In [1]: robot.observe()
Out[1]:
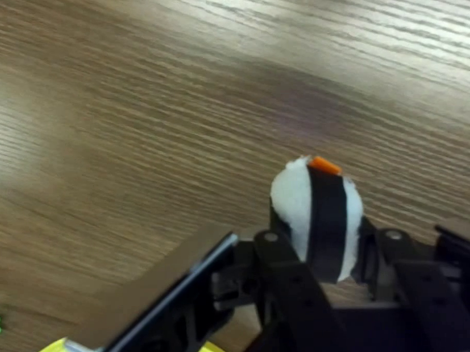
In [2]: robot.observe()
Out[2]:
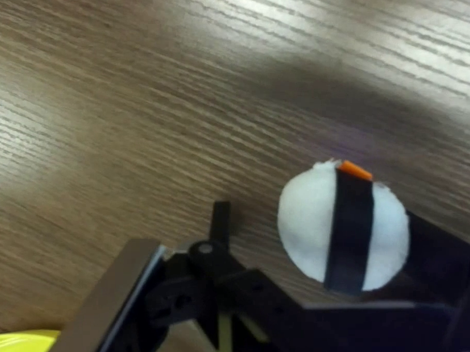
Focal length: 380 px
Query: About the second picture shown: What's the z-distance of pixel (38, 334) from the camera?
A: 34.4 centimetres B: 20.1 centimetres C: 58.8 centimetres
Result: B
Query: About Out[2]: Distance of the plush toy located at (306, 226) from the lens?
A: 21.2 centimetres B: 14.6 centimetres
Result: B
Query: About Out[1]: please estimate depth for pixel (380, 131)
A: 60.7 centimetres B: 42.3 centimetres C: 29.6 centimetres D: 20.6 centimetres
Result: D
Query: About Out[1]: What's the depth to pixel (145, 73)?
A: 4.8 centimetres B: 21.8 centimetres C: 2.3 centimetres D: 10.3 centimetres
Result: B
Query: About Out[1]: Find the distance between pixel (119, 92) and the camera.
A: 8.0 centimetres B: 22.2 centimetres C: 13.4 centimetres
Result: B
